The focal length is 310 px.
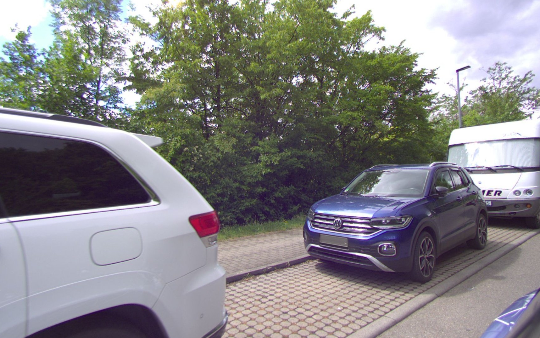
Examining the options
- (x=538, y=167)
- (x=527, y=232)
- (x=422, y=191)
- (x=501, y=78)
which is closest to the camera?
(x=422, y=191)

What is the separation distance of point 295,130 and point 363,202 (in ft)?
19.8

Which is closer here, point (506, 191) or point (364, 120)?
point (506, 191)

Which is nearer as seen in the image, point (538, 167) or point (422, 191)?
point (422, 191)

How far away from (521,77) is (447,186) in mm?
40337

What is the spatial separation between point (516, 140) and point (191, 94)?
371 inches

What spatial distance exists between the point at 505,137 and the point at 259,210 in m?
6.77

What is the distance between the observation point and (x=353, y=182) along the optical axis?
18.9 feet

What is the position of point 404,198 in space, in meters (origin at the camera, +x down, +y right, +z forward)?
(0.39, 1.85, 4.40)

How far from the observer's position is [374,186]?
6.40m

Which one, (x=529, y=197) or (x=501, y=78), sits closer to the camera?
(x=529, y=197)

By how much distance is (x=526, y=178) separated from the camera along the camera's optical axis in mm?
7739

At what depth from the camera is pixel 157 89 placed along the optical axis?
305 inches

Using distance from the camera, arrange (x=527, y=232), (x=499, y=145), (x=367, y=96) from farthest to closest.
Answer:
1. (x=367, y=96)
2. (x=499, y=145)
3. (x=527, y=232)

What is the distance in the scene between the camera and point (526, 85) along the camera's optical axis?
35.6 meters

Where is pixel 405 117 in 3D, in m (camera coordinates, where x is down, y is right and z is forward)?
(-2.24, 6.04, 14.25)

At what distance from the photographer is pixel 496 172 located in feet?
26.7

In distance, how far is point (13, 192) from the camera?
48.0 inches

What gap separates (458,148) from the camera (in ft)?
30.4

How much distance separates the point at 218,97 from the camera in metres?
11.2

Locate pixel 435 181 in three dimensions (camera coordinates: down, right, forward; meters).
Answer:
(0.20, 2.82, 5.51)

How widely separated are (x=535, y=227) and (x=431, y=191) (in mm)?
5257

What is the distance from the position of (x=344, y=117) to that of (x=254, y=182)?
3.76 m
